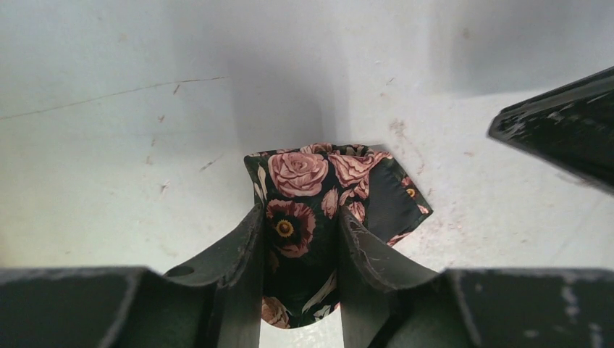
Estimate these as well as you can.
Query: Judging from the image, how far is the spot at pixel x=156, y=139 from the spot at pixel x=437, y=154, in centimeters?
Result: 18.0 centimeters
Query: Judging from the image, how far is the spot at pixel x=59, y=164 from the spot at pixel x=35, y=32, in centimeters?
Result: 7.2 centimeters
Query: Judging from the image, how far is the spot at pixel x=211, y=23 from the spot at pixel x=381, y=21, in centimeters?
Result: 9.8 centimeters
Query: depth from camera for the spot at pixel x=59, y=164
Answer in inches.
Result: 7.1 inches
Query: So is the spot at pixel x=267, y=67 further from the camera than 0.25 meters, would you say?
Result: no
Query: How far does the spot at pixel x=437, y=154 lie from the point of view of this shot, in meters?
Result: 0.211 meters
